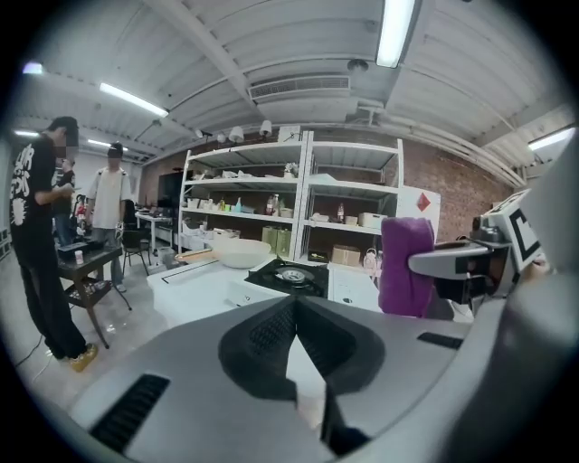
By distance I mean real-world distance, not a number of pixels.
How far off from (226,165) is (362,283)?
268.7 cm

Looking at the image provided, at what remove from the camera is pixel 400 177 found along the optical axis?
3.603ft

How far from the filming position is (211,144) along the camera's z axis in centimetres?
240.1

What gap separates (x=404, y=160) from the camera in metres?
1.591

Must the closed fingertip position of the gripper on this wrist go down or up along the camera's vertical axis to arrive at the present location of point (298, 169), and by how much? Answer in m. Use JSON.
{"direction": "up", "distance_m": 0.699}

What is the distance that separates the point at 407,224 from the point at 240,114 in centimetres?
308.7

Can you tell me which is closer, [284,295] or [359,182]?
[284,295]

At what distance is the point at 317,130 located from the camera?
1904 mm

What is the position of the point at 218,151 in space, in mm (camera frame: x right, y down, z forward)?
(-1022, -1114, 1621)

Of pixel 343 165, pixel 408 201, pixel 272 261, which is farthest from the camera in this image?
pixel 343 165

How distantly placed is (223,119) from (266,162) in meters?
1.541

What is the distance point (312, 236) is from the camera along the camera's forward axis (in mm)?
2017

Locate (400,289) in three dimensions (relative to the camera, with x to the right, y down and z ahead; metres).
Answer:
(0.151, 0.082, 0.152)

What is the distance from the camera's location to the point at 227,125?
2.347m

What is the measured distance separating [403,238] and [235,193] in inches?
99.62

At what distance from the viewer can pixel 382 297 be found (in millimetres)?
171

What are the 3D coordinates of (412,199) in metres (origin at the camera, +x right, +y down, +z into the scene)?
(1.239, -0.326, 1.122)

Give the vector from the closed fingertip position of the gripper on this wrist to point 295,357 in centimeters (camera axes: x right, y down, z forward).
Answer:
(0.0, 20.9, 11.2)

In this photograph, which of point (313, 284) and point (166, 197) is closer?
point (313, 284)

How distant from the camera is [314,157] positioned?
1764 millimetres

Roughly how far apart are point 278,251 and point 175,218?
2593 millimetres

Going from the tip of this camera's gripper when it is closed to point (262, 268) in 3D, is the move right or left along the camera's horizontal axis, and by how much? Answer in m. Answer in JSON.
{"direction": "left", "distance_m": 0.102}

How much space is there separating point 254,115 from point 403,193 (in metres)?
2.695

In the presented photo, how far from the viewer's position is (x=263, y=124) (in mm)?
1484

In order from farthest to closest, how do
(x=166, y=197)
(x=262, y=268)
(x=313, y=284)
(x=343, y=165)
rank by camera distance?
1. (x=166, y=197)
2. (x=343, y=165)
3. (x=262, y=268)
4. (x=313, y=284)

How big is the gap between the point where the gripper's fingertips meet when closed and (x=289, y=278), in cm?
28.2

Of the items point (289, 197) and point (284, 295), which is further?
point (289, 197)
